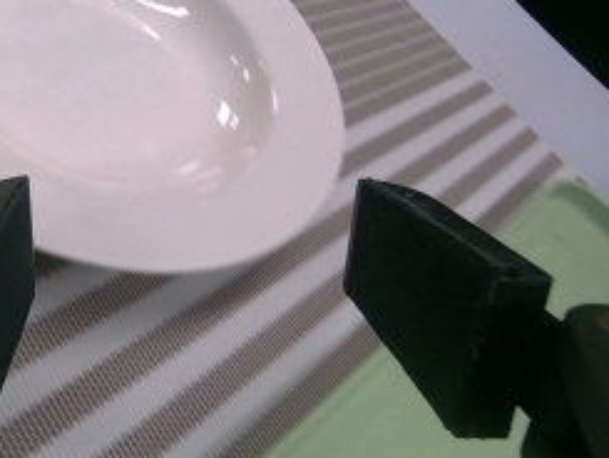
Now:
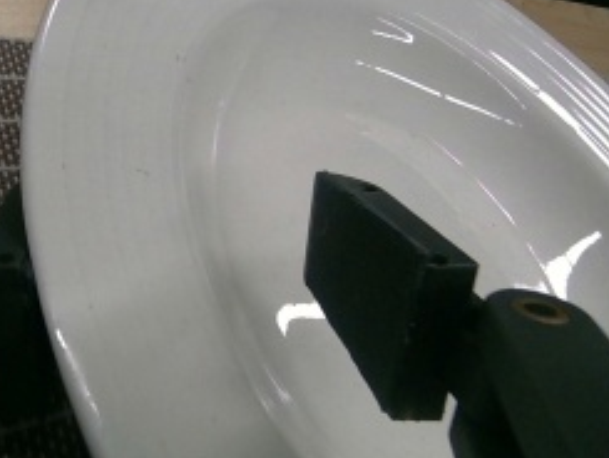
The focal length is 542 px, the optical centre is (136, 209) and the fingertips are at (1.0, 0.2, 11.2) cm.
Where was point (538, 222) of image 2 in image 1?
[182, 33]
